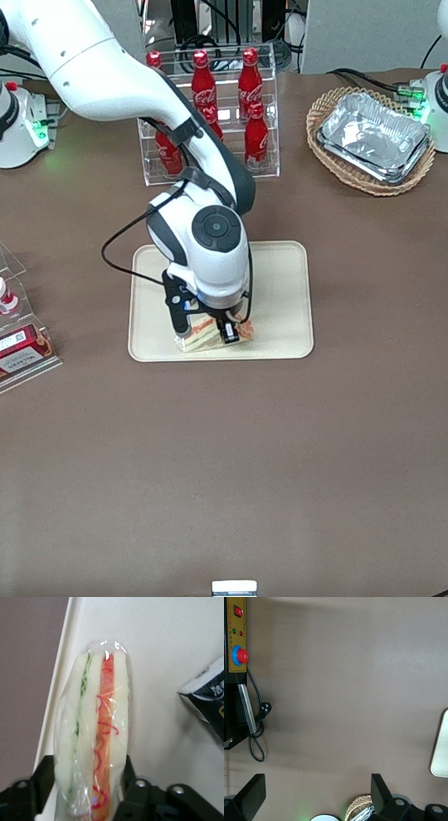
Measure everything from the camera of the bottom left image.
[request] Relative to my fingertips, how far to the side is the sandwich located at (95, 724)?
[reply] Right: 0.6 centimetres.
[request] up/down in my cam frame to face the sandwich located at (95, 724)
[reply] Up.
